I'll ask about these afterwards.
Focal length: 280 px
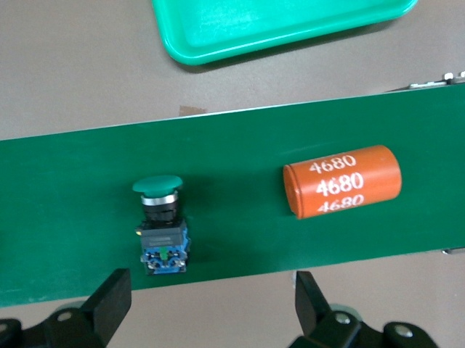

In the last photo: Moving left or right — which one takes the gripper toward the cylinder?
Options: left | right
right
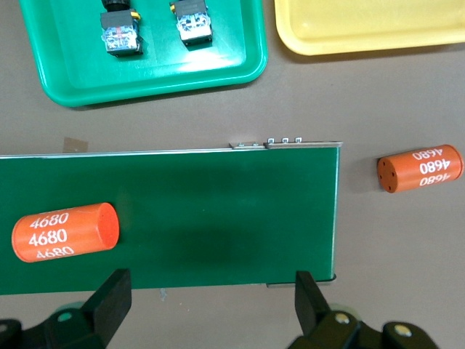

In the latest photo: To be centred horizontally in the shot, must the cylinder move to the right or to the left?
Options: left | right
right
